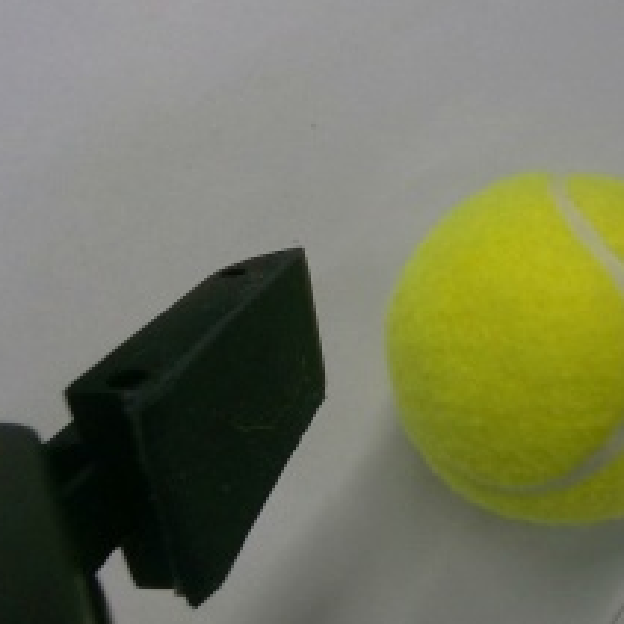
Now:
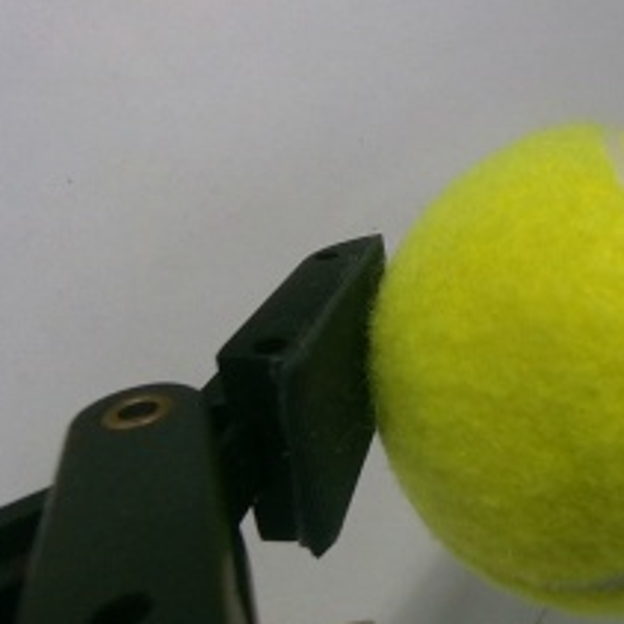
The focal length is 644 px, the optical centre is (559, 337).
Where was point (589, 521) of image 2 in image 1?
moved
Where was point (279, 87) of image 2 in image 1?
[214, 39]
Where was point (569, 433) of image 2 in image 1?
moved
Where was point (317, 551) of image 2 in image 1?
on the gripper
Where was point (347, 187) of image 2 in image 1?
[295, 184]
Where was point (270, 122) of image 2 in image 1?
[199, 88]
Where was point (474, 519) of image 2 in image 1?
moved
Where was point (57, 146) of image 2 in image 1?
out of view
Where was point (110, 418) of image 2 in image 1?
on the gripper
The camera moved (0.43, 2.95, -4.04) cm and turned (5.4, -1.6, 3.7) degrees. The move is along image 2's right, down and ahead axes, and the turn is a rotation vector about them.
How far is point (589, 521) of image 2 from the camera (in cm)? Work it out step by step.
Same point in image 1: it moved, so can't triangulate
Estimated depth ≈ 7.8 cm
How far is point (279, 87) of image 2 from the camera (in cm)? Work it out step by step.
Same point in image 1: (214, 39)
Lens distortion: small
Without the rotation = (214, 39) rotated by (-5.4, 1.6, -3.7) degrees = (233, 134)
Shift in y = 134 − 87 = 47 px
Pixels from centre = 134 − 337 = -203 px
Depth = (focal length × move down − pixels from centre × move ahead) / shift = (644 × 2.95 − (-203) × (-4.04)) / 47 = (1899.8 − 820.12) / 47 = 1079.68 / 47 = 23.0 cm
